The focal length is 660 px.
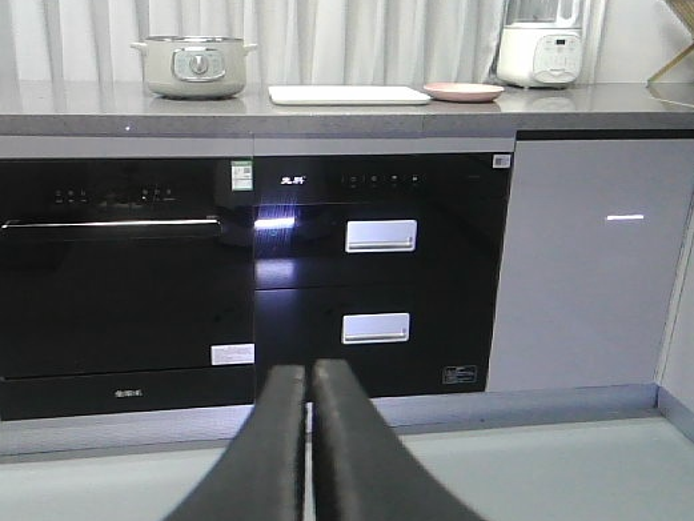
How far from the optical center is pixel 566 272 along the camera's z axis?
5.403 ft

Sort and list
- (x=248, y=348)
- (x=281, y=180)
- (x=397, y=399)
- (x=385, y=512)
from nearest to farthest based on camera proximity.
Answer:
(x=385, y=512), (x=281, y=180), (x=248, y=348), (x=397, y=399)

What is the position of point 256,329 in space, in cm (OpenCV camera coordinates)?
(-21.3, 16.4, 154.5)

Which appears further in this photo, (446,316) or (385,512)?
(446,316)

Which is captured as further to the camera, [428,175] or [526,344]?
[526,344]

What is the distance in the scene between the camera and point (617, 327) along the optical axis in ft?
5.696

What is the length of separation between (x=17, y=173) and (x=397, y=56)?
117.3 centimetres

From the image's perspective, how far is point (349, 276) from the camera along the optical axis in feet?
5.059

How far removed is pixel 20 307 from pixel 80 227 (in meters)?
0.230

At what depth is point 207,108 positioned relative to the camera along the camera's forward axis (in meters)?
1.412

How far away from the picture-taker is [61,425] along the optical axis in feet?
5.066

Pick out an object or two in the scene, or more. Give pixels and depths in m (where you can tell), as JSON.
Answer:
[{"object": "lidded pale pot", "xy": [196, 67], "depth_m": 1.470}, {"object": "white blender-like appliance", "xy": [542, 24], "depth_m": 1.872}, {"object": "pink plate", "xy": [462, 89], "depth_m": 1.679}, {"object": "grey countertop", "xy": [585, 107]}, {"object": "tray", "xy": [349, 92]}]

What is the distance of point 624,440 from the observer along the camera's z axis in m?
1.752

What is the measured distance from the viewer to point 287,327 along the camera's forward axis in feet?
5.116

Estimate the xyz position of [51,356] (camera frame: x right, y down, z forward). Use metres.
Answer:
(-0.669, 0.217, 1.466)

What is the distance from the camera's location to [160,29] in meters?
1.838

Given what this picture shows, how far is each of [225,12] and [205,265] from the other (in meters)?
0.840

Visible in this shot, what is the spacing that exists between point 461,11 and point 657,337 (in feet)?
3.485
